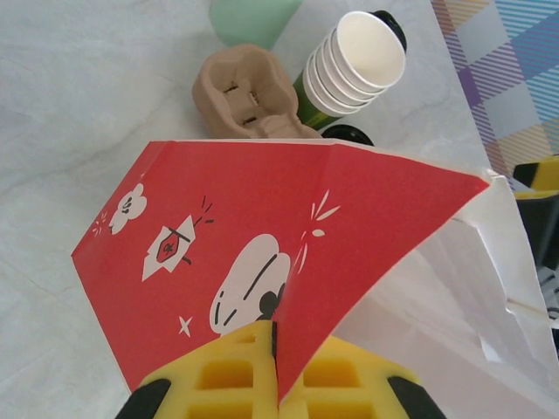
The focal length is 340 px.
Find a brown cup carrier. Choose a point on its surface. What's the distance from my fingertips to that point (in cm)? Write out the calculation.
Where the fingertips would meet: pixel (277, 340), depth ≈ 9.3 cm
Brown cup carrier: pixel (243, 92), depth ≈ 42.4 cm
Forward = object depth − fingertip depth = 42.4 − 9.3 = 33.1 cm
Right of the fingertips ≈ -4.0 cm
Down from the fingertips ≈ -18.2 cm
Total distance = √(forward² + right² + down²) = √(33.1² + (-4.0)² + (-18.2)²) = 38.0 cm
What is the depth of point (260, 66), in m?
0.404
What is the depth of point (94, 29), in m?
0.411
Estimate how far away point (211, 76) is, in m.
0.377
